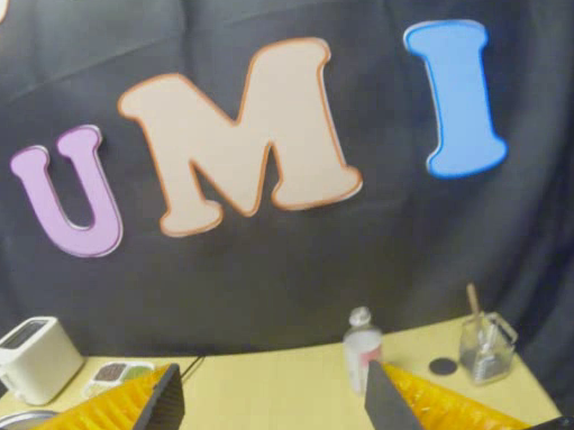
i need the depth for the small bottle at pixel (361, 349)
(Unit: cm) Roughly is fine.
It's roughly 51 cm from the lens.

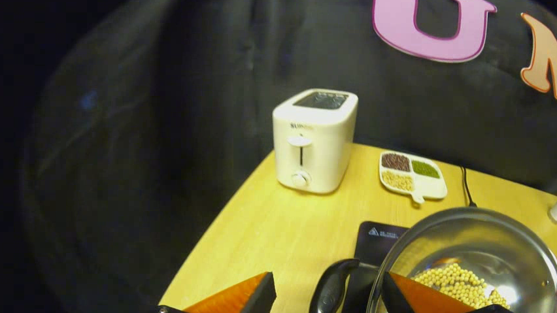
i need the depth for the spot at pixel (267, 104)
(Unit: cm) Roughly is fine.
It's roughly 54 cm from the lens.

